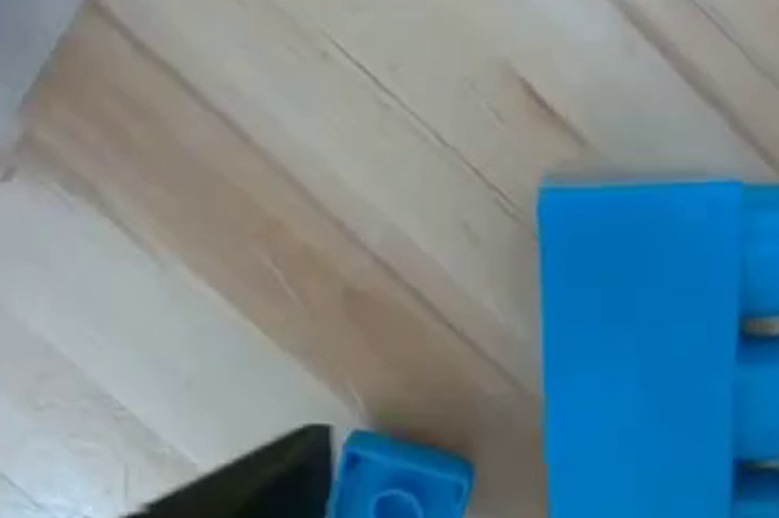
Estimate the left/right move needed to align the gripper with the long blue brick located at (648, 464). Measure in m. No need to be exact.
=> 0.02 to the right
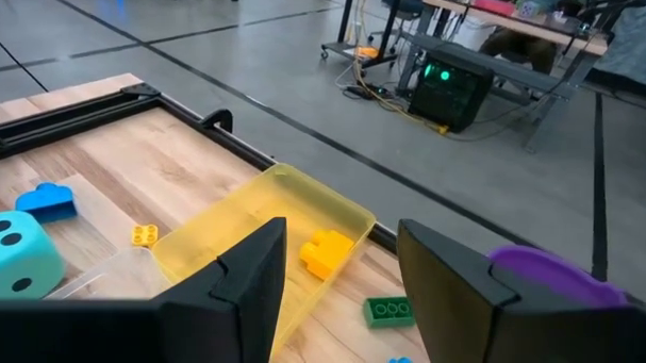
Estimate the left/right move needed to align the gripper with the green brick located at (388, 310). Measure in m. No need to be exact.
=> 0.09 to the right
